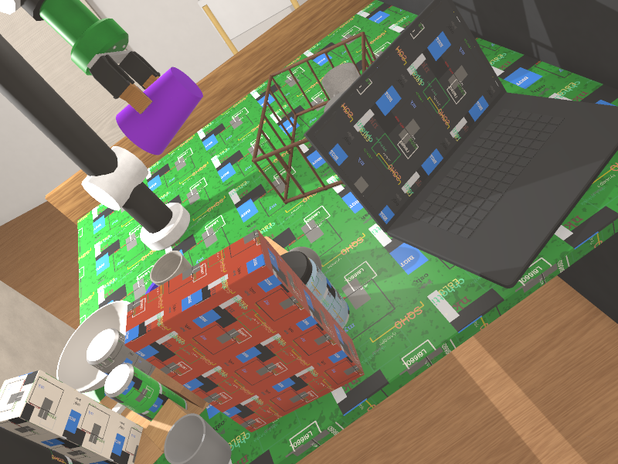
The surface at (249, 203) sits 111.7 cm from the camera.
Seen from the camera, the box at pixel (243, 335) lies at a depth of 60.5 cm.
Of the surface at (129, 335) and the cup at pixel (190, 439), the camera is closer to the surface at (129, 335).
